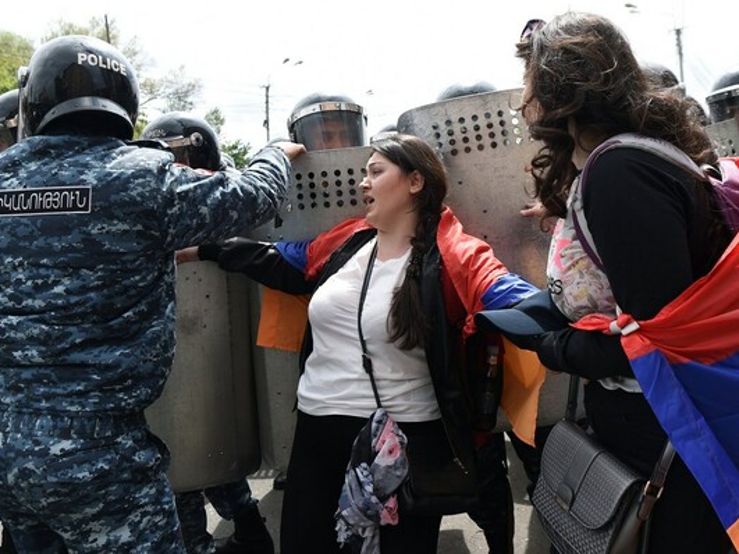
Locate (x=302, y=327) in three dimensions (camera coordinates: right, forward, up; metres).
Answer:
(-0.30, 3.25, -0.23)

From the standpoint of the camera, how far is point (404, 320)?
2.54 meters

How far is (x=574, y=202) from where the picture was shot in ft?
5.93

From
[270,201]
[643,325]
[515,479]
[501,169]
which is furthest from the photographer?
[515,479]

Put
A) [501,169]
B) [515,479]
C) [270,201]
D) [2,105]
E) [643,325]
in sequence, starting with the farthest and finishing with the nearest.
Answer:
1. [515,479]
2. [2,105]
3. [501,169]
4. [270,201]
5. [643,325]

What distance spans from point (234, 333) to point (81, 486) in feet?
4.29

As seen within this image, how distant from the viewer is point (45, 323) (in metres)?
2.17

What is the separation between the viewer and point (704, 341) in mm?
1613

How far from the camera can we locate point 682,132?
5.90ft

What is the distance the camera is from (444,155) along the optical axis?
128 inches

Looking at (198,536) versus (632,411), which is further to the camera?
(198,536)

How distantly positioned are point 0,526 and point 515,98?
3956 millimetres

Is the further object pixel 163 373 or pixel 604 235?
pixel 163 373

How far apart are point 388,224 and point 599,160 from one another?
1267mm

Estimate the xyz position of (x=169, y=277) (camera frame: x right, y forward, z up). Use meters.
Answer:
(-0.68, 2.45, 0.00)

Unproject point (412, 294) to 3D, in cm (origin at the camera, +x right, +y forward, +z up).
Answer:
(15, 257, -6)

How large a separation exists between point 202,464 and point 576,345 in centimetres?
203

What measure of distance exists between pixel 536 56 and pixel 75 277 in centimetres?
147

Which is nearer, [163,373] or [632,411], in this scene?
[632,411]

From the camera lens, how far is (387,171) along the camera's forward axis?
113 inches

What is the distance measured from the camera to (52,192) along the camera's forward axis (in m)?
2.18

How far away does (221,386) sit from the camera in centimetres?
331

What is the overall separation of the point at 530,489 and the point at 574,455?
1874mm
